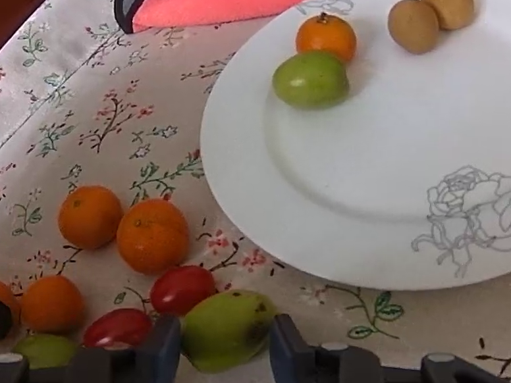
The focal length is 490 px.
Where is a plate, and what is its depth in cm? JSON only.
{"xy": [460, 160], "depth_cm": 18.7}
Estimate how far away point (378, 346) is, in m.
0.161
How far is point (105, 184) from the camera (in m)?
0.268
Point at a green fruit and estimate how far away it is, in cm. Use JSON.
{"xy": [226, 330], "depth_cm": 13.8}
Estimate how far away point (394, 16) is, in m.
0.224
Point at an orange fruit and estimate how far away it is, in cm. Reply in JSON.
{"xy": [91, 214], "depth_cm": 23.1}
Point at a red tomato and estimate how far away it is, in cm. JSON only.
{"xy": [179, 288], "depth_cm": 19.2}
